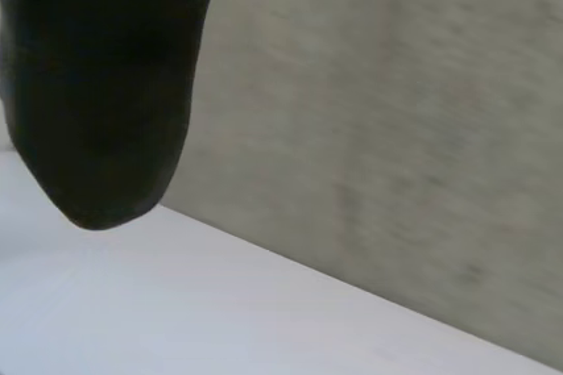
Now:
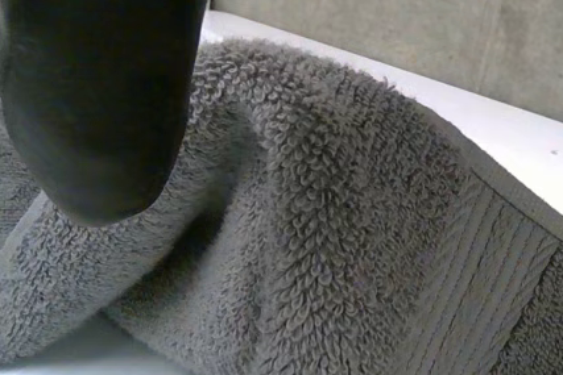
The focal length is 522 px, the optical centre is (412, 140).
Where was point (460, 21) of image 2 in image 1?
[299, 195]
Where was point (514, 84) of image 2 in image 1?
[351, 262]
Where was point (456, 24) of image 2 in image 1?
[295, 197]
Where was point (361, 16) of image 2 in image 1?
[197, 178]
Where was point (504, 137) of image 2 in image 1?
[334, 336]
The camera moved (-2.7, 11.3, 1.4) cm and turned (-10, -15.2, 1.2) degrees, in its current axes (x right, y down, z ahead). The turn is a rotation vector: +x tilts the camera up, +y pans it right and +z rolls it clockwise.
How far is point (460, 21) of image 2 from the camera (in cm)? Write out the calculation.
Same point in image 1: (299, 195)
Lens distortion: small
With the camera's turn undone = (299, 195) rotated by (10, 15.2, -1.2) degrees = (440, 104)
Shift in y = 104 − 21 = 83 px
Pixels from centre = 104 − 140 = -36 px
Depth = (focal length × move down − pixels from centre × move ahead) / shift = (522 × 11.3 − (-36) × 1.4) / 83 = (5898.6 − (-50.4)) / 83 = 5949 / 83 = 71.7 cm
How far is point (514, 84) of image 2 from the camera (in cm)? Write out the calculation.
Same point in image 1: (351, 262)
Lens distortion: small
With the camera's turn undone = (351, 262) rotated by (10, 15.2, -1.2) degrees = (492, 168)
Shift in y = 168 − 84 = 84 px
Pixels from centre = 168 − 140 = 28 px
Depth = (focal length × move down − pixels from centre × move ahead) / shift = (522 × 11.3 − 28 × 1.4) / 84 = (5898.6 − 39.2) / 84 = 5859.4 / 84 = 69.8 cm
